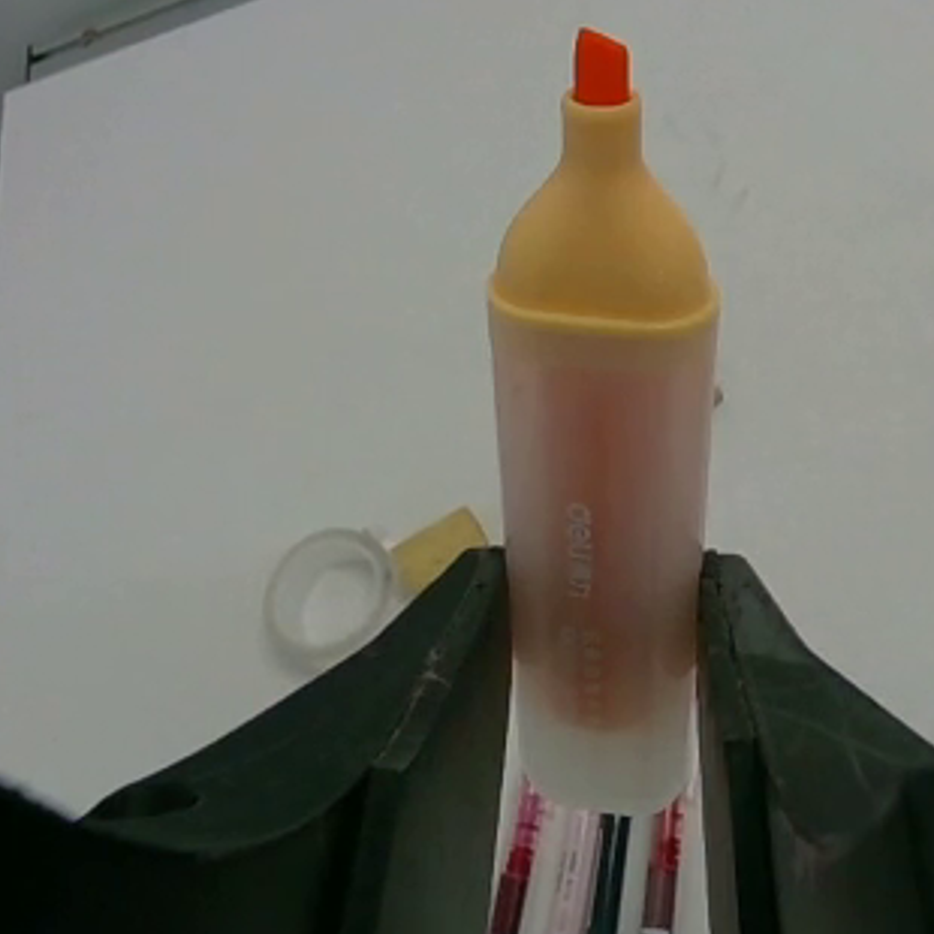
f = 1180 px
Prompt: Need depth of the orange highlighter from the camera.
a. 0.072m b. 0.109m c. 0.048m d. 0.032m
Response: b. 0.109m

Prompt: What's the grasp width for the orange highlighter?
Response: 0.022m

